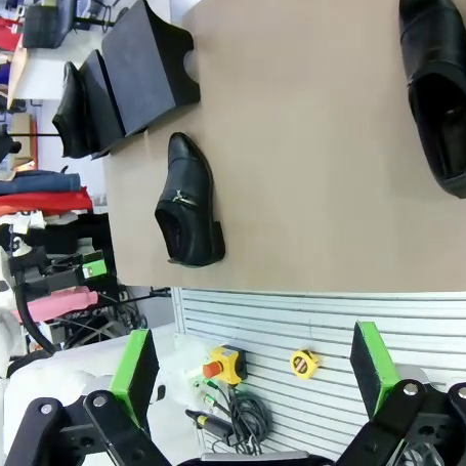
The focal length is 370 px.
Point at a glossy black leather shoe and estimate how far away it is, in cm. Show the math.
Pixel: (192, 233)
Edges: (158, 205), (212, 195)
Size in the image = sqrt((212 - 158)^2 + (205 - 195)^2) = 55 px
Real size ≈ 10.0 cm
Depth = focal length * real size / size in the image = 370 * 10.0 / 55 = 67.3 cm
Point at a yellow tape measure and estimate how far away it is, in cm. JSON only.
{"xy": [303, 361], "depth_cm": 73.2}
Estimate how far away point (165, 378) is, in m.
0.892
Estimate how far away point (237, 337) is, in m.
0.911
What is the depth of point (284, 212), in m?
0.582
